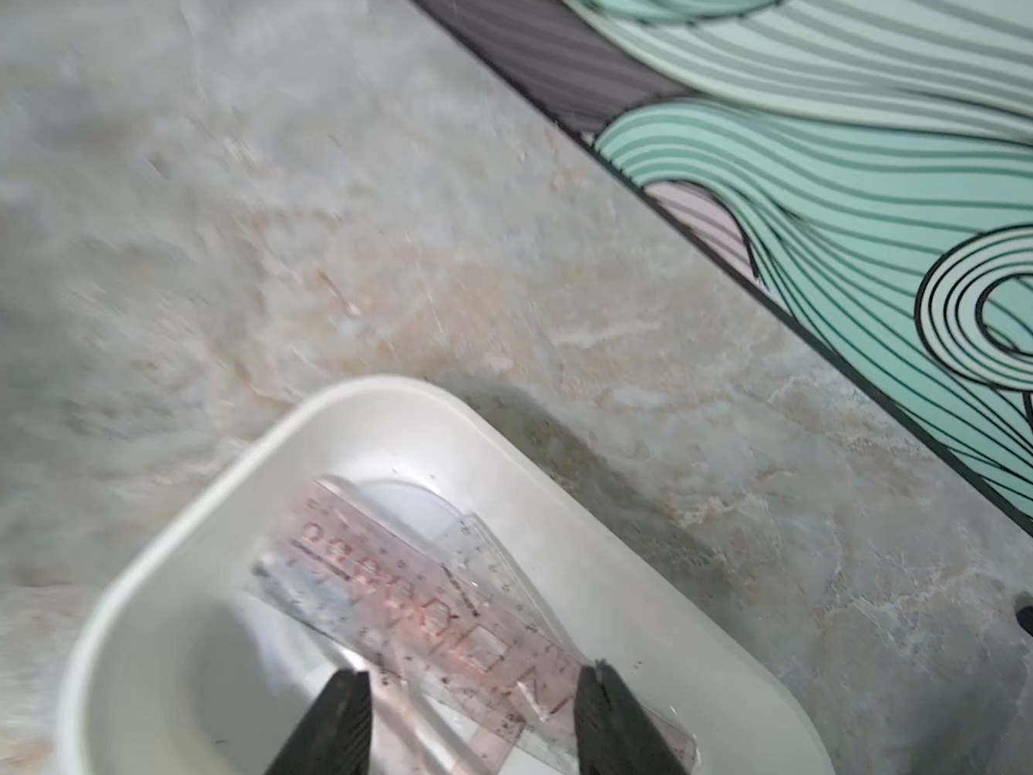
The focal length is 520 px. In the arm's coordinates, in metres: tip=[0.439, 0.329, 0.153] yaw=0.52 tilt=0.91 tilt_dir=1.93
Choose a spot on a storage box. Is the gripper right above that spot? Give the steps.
Storage box: pixel (158, 582)
Where the gripper would land: (397, 670)
Offset right in the picture ≈ -0.088 m
Offset up in the picture ≈ 0.026 m
Picture right, in the arm's axes = (cos(yaw), sin(yaw)) = (cos(0.52), sin(0.52)) = (0.868, 0.497)
Picture up, in the arm's axes = (-sin(yaw), cos(yaw)) = (-0.497, 0.868)
Move = offset right × picture right + offset up × picture up = -0.088 × (0.868, 0.497) + 0.026 × (-0.497, 0.868) = (-0.089, -0.021) m
Goal = tip + move = (0.439, 0.329) + (-0.089, -0.021) = (0.350, 0.308) m
Length of the move = √((-0.089)² + (-0.021)²) = 0.091 m
Lined up (within 0.02 m)? 0.091 ≥ 0.02, so no
